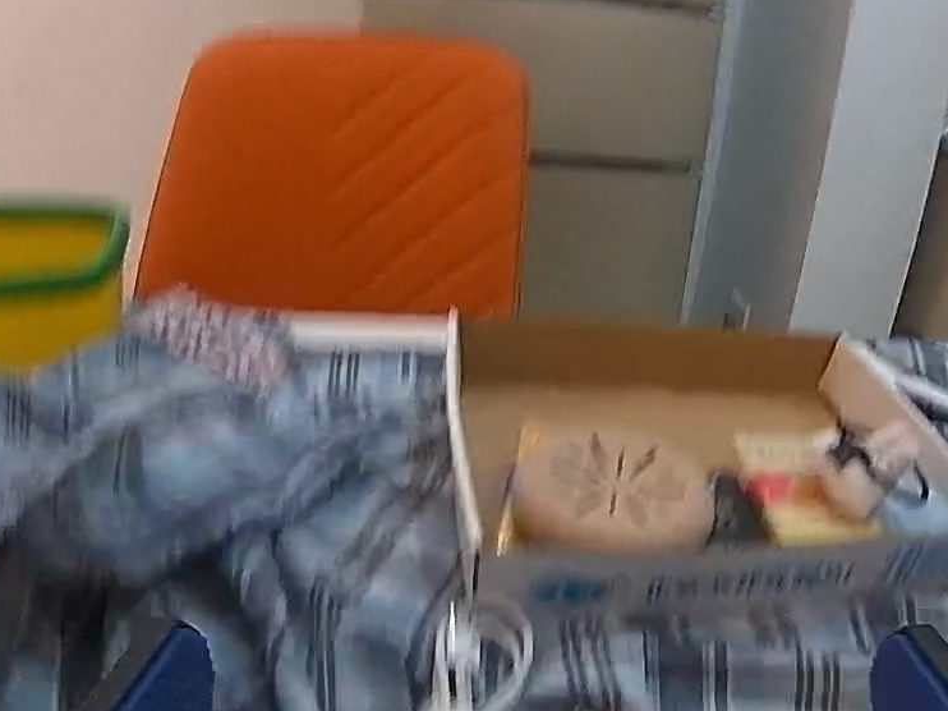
To slide the cardboard box @ (705, 391) to the horizontal centre of the photo, which way should it move, left or right? Answer: left
Is the horizontal gap from the yellow bin @ (10, 288) to the right edge bigger than half the image width? Answer: yes
